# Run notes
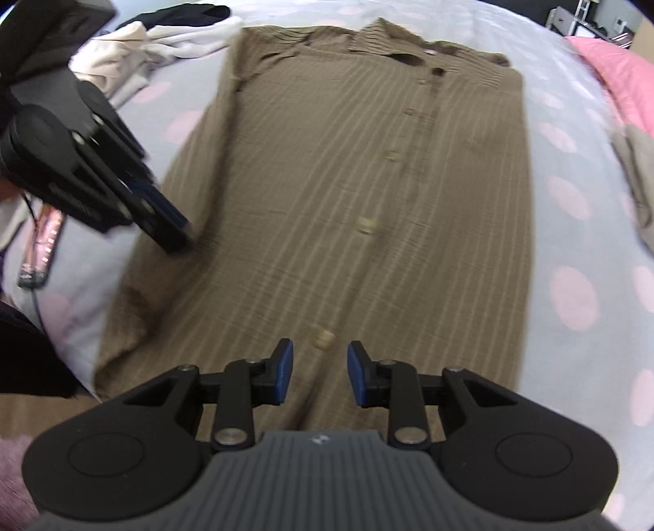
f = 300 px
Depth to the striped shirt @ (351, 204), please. Roughly 0.282 m.
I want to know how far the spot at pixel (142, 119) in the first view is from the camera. Roughly 0.380 m.
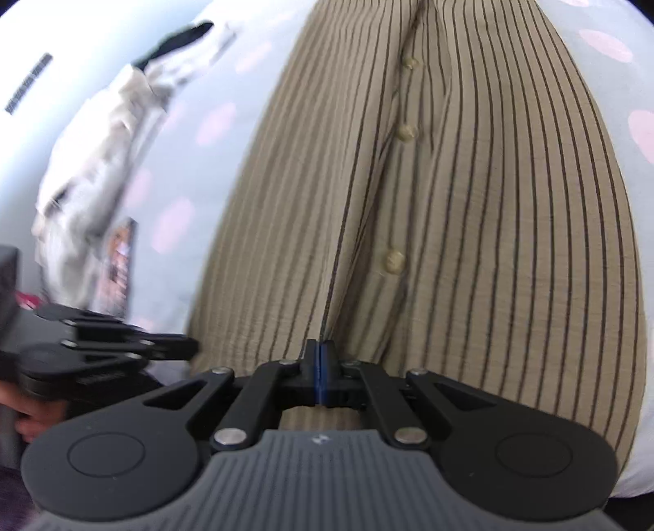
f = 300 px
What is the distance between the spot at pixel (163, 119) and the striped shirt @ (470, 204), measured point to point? Roughly 0.577 m.
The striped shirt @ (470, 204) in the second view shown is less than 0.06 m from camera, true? No.
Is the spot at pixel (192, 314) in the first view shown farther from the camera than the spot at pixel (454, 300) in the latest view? Yes.
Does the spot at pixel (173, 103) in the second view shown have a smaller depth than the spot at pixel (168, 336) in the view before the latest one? No.
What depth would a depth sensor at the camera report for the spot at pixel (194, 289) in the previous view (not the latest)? Roughly 0.241 m.
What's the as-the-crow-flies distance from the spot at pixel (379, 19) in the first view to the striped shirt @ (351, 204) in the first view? Roughly 0.519 m.
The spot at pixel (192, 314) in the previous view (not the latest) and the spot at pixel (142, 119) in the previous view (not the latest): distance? Roughly 0.376 m.
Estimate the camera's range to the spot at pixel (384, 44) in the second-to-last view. Roughly 0.436 m.
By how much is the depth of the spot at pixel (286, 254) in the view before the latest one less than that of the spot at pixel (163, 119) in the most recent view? 0.214 m.
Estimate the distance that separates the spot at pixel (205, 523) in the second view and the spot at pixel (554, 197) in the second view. Roughly 0.182 m.
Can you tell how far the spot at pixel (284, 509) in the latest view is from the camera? Roughly 0.038 m.
